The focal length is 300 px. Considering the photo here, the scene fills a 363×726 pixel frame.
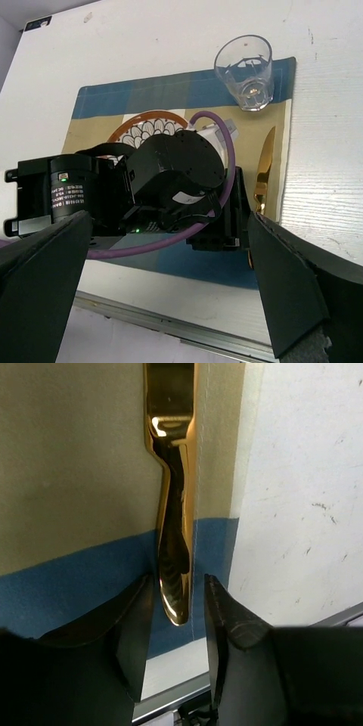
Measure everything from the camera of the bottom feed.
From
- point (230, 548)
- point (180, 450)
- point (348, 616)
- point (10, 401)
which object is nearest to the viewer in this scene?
point (10, 401)

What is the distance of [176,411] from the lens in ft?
0.337

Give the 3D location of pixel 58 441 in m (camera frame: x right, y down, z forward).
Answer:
(-0.039, -0.033, 0.094)

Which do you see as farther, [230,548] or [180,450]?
[230,548]

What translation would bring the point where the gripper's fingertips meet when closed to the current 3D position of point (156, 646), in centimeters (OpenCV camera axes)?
(-1.3, 4.5, 3.3)

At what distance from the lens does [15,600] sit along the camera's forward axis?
0.120 m

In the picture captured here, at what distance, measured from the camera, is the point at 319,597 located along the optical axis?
0.827 ft

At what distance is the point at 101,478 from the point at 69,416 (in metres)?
0.023

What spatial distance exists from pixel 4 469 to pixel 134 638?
0.072 meters

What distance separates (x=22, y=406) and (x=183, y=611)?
0.117 metres

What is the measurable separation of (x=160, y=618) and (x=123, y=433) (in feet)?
0.341

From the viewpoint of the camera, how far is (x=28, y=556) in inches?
4.41

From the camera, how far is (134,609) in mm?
112

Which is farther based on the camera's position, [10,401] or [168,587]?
[168,587]

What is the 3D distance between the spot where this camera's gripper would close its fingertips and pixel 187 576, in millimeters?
6

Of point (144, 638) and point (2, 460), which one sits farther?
point (144, 638)

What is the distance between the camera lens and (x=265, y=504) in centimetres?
15.6

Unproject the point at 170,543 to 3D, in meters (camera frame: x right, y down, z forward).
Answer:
(-0.005, 0.000, 0.134)

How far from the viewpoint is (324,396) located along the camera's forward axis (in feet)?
0.431

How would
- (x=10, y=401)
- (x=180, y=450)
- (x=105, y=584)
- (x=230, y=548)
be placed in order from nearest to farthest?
(x=10, y=401)
(x=180, y=450)
(x=105, y=584)
(x=230, y=548)

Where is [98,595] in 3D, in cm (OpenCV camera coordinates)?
(-3.8, 2.4, 13.8)

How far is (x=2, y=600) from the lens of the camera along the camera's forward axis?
0.117m

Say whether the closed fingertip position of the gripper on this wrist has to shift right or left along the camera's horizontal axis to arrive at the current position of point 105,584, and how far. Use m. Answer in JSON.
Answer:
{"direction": "left", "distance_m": 0.033}

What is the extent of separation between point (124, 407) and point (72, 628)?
7.0 cm

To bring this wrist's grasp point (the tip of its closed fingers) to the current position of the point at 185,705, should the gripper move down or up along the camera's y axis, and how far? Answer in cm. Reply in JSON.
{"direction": "down", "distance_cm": 11.9}

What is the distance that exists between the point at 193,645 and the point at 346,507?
0.454 ft

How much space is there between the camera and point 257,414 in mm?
121
